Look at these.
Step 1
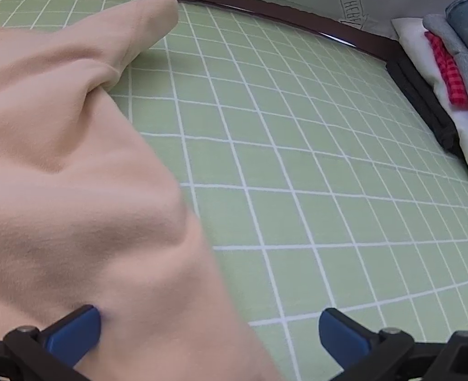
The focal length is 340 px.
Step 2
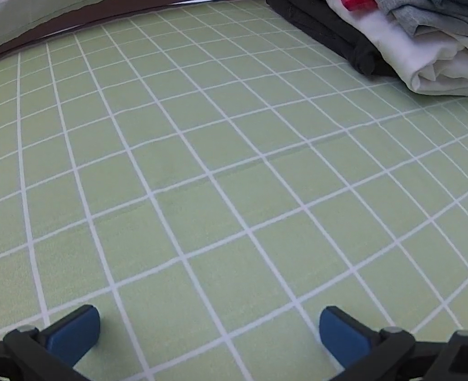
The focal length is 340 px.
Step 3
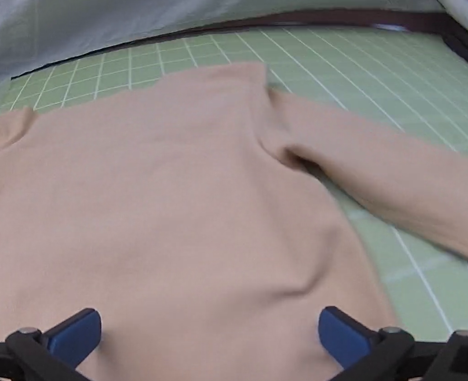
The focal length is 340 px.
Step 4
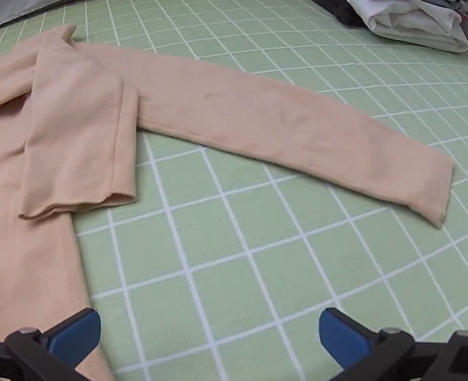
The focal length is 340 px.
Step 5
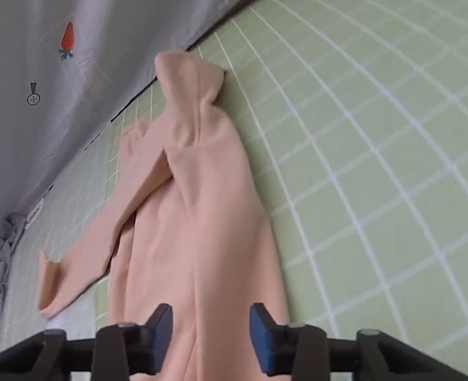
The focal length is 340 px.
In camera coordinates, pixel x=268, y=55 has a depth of 15 inches.
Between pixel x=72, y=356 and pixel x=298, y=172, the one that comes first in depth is pixel x=72, y=356.
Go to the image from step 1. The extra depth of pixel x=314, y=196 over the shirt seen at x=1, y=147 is 3 inches.
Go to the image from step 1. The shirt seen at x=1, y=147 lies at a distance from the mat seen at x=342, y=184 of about 10 inches.
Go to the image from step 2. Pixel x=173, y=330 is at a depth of 6 inches.
